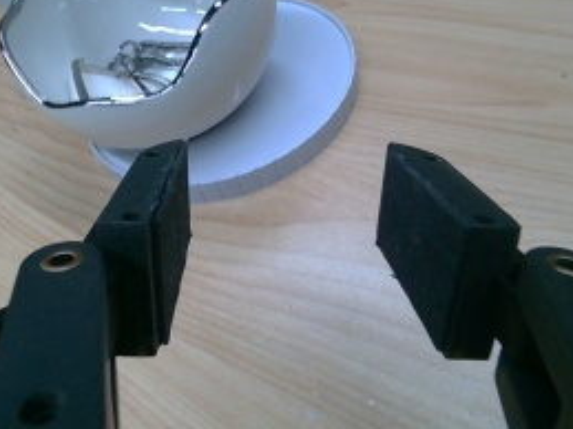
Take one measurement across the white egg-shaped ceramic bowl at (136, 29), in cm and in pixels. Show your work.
Real size ≈ 13.5 cm
Edges: (1, 23), (273, 23)
Size in the image = 273 - 1 = 272 px
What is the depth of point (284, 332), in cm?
19.7
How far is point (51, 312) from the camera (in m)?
0.059
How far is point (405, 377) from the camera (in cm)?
17.6
